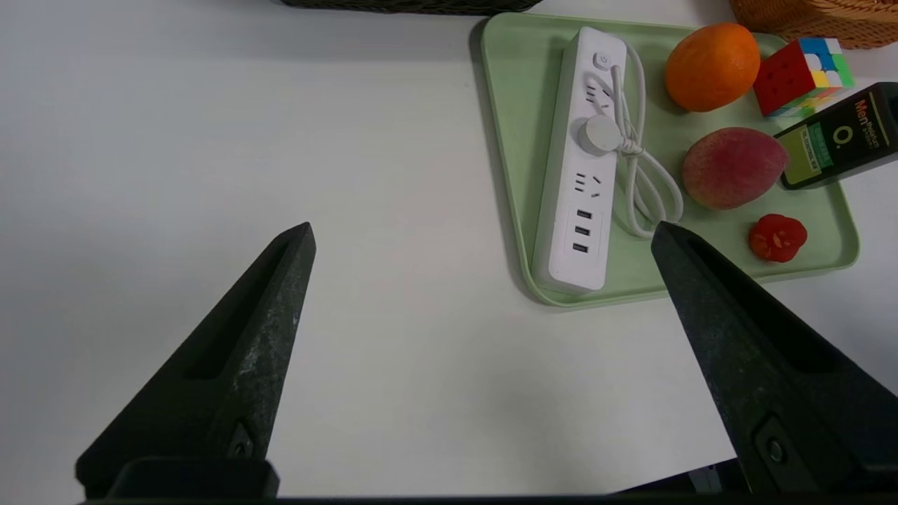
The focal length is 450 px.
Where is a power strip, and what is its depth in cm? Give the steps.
Pixel: (578, 188)
Opposite edges: (549, 156), (616, 163)
Apparent span = √((616 - 549)² + (163 - 156)²) = 67 px
Actual span ≈ 5.6 cm
Depth = focal length · actual span / apparent span = 450 · 5.6 / 67 = 37.6 cm
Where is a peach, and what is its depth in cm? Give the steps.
Pixel: (737, 158)
Opposite edges: (716, 131), (751, 200)
Apparent span = √((751 - 716)² + (200 - 131)²) = 77 px
Actual span ≈ 6.7 cm
Depth = focal length · actual span / apparent span = 450 · 6.7 / 77 = 39.2 cm
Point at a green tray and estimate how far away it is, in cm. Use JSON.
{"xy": [525, 37], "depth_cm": 42.6}
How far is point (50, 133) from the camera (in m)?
0.303
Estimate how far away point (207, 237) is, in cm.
31.3
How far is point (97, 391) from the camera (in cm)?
27.5
